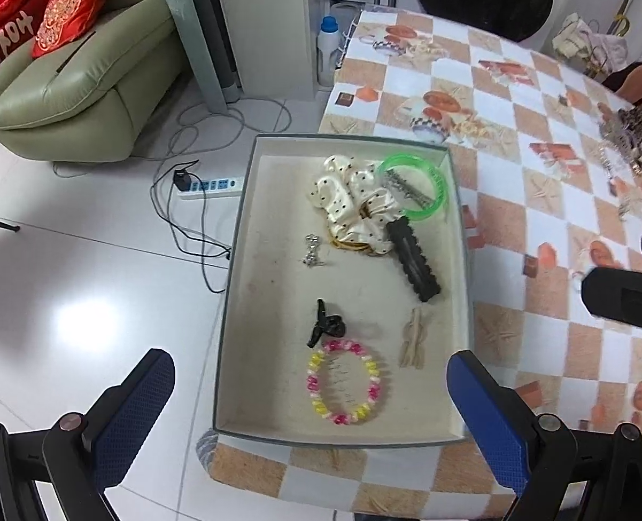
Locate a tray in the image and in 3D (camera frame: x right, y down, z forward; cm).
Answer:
(462, 235), at (13.3, -2.4, 29.1)

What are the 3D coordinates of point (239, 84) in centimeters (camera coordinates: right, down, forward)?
(-30.0, -65.8, 107.6)

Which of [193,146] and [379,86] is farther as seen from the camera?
[193,146]

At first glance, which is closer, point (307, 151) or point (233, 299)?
point (233, 299)

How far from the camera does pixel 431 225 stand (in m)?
0.327

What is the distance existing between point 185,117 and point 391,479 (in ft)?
4.200

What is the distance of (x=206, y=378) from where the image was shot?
0.809 metres

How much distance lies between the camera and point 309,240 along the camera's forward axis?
1.039 feet

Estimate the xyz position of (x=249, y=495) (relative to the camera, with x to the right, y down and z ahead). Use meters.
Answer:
(-0.182, 0.623, 0.696)

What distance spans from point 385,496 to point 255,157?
35.4 cm

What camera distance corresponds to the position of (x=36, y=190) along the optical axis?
103.3 centimetres

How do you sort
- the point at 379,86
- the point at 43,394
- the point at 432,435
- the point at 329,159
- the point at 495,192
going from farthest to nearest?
the point at 43,394, the point at 379,86, the point at 495,192, the point at 329,159, the point at 432,435

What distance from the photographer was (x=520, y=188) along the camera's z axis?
0.347 metres

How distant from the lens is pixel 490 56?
1.415ft

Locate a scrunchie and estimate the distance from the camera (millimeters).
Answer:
(348, 201), 272 millimeters

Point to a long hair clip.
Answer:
(412, 262)

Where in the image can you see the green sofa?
(83,75)

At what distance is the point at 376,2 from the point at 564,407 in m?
1.049

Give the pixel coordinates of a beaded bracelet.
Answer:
[345, 388]

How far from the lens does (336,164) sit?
0.299m

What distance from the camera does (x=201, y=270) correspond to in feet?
2.983

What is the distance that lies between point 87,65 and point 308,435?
885 mm
